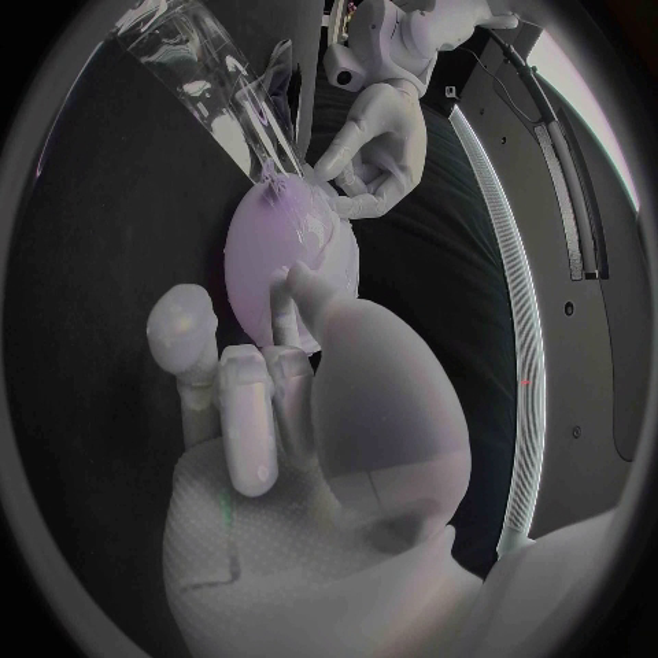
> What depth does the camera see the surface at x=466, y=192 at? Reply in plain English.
The surface at x=466, y=192 is at a depth of 117.3 cm.
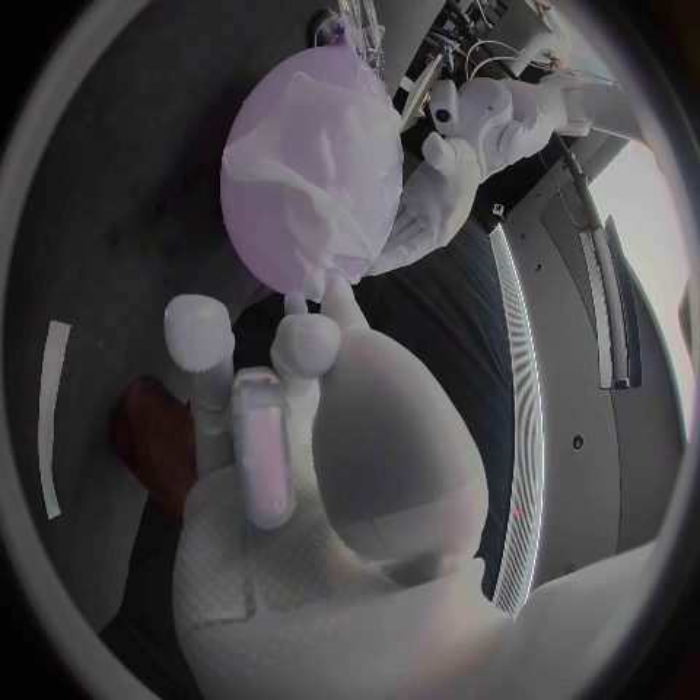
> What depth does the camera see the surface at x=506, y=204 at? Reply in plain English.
The surface at x=506, y=204 is at a depth of 185.0 cm.
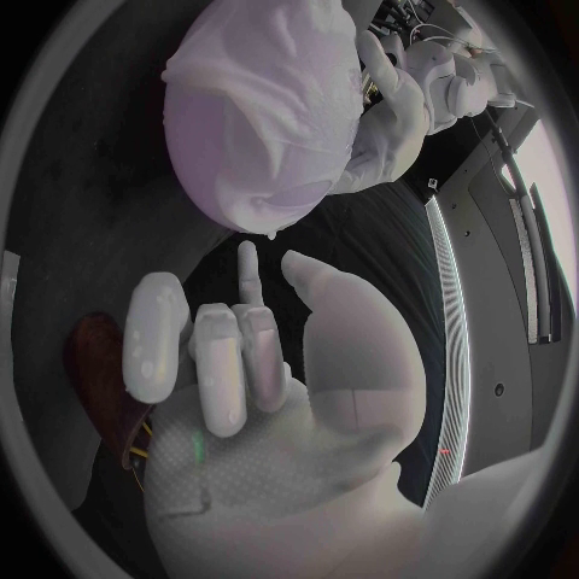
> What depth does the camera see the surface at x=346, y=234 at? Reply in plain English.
The surface at x=346, y=234 is at a depth of 93.5 cm.
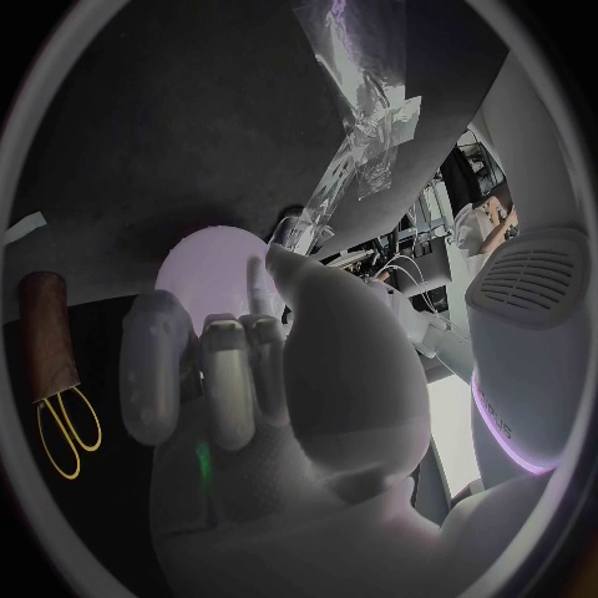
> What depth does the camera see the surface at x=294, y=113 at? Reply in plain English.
The surface at x=294, y=113 is at a depth of 9.7 cm.
